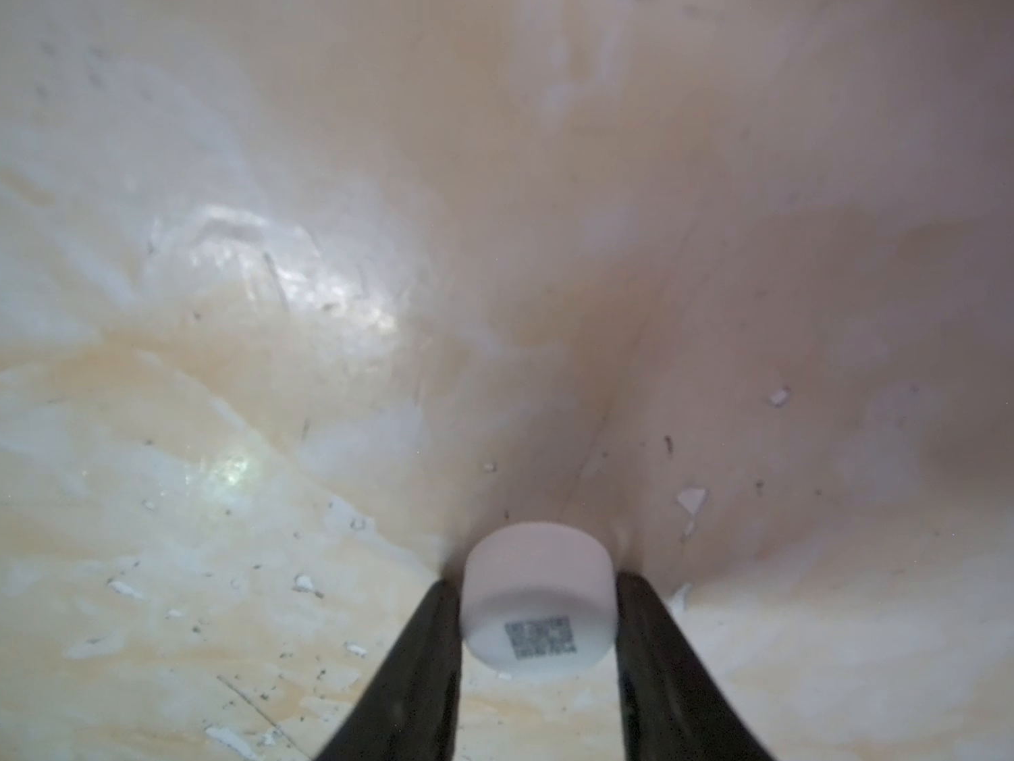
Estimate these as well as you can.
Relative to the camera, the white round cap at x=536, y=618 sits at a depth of 8 centimeters.
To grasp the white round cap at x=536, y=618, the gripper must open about 3 centimeters.
